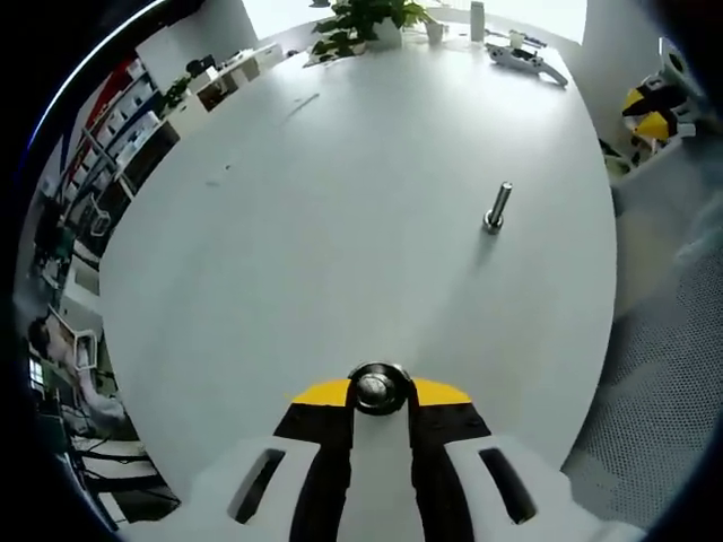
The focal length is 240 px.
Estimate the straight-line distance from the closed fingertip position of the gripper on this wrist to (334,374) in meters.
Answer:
0.07

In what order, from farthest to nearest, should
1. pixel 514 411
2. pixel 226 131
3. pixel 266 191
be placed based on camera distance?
pixel 226 131, pixel 266 191, pixel 514 411

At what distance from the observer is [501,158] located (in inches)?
9.75

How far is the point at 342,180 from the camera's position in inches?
10.50

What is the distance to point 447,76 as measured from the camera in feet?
1.21

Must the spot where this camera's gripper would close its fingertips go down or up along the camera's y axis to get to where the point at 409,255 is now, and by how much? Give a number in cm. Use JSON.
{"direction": "up", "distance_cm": 6.9}

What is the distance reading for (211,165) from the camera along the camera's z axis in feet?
1.20

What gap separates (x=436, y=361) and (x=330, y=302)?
10.4cm

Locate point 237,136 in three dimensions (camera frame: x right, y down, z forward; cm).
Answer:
(-31.0, -31.0, 39.5)

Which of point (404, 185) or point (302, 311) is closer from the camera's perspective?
point (302, 311)

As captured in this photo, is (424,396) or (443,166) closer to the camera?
(424,396)

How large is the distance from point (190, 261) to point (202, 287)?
0.212 ft

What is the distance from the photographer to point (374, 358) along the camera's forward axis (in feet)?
0.61

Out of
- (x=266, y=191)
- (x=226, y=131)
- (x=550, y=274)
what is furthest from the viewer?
(x=226, y=131)

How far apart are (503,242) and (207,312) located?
331mm

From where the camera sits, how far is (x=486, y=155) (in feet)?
0.83

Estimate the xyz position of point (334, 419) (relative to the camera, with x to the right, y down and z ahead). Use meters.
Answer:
(-0.015, 0.050, 0.072)

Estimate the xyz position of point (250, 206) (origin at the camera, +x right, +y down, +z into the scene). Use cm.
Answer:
(-17.3, -9.5, 28.1)

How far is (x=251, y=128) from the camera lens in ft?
1.29

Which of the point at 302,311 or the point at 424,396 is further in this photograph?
the point at 302,311

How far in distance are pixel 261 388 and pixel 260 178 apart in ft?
0.92

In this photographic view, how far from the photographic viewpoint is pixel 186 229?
298 millimetres

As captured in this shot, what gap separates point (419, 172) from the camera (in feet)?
0.83

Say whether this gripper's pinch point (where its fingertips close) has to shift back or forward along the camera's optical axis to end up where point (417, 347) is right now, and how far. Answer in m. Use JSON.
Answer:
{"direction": "forward", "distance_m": 0.059}

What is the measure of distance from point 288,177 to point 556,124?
1.514 ft

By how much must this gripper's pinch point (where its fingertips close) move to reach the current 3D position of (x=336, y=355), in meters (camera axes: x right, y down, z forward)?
(-0.032, 0.016, 0.066)

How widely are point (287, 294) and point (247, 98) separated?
0.73 metres
